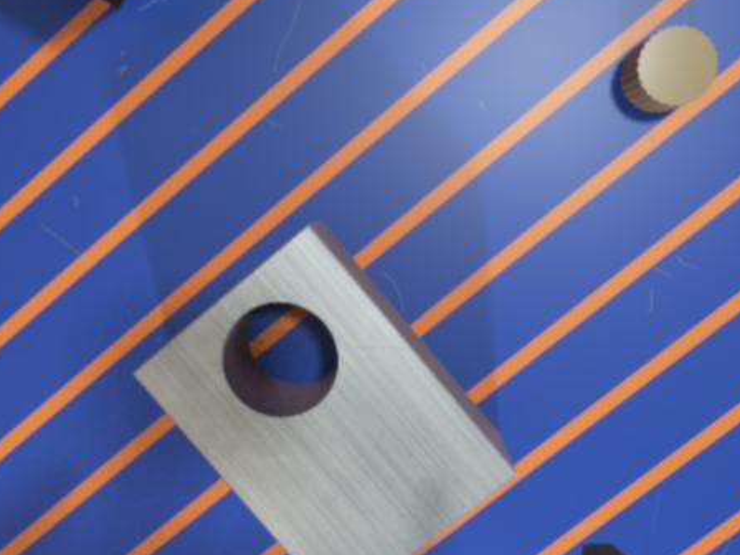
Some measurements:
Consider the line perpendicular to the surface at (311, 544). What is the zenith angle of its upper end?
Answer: 0°
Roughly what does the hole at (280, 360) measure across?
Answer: 2.8 cm
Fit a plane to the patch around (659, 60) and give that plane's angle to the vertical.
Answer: 90°
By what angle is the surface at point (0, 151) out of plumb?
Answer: 90°
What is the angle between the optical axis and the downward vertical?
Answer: 7°
